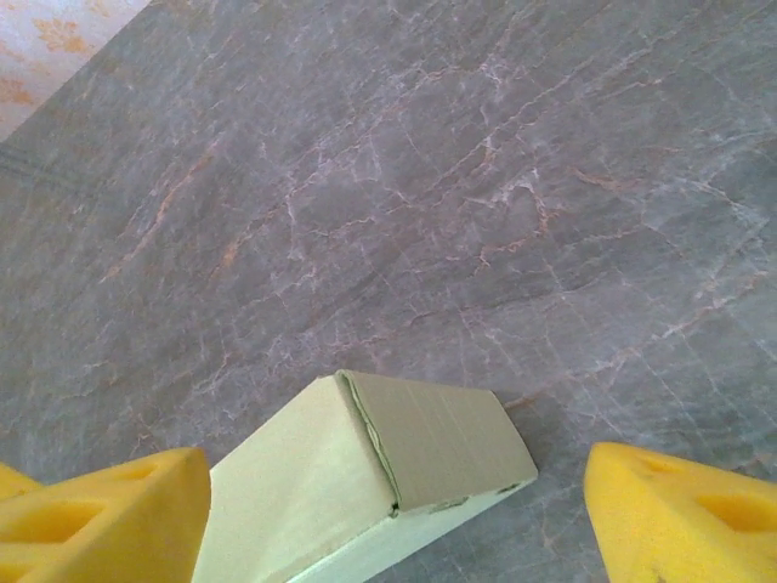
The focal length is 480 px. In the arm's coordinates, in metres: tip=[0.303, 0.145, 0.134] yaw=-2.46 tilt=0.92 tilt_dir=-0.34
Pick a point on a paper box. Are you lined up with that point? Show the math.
Paper box: pixel (370, 467)
Going straight down, the gripper lands at: (566, 448)
Gap right in the picture ≈ -0.018 m
Gap up in the picture ≈ -0.002 m
Picture right, in the arm's axes = (cos(yaw), sin(yaw)) = (cos(-2.46), sin(-2.46)) = (-0.777, -0.630)
Picture up, in the arm's axes = (-sin(yaw), cos(yaw)) = (0.630, -0.777)
Move = gap right · picture right + gap up · picture up = -0.018 · (-0.777, -0.630) + (-0.002) · (0.630, -0.777) = (0.013, 0.013) m
Target = tip + move = (0.303, 0.145) + (0.013, 0.013) = (0.316, 0.158) m
Distance to move = √(0.013² + 0.013²) = 0.018 m
Lined up (within 0.02 m)? 0.018 < 0.02, so yes
